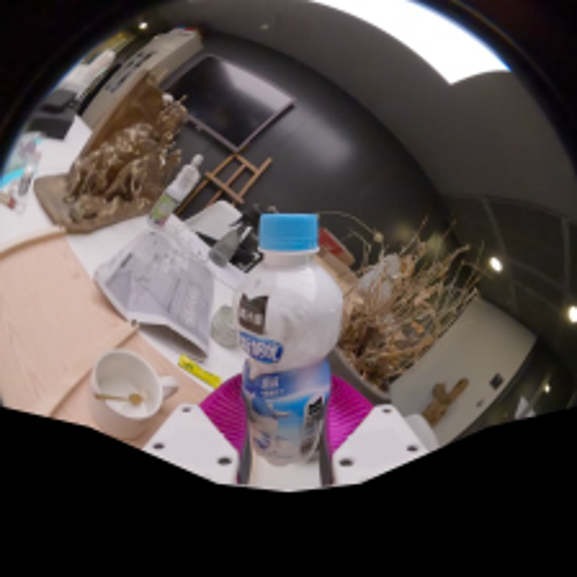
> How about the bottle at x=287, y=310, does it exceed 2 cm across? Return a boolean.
true
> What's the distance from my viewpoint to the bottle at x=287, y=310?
Roughly 3.5 in.
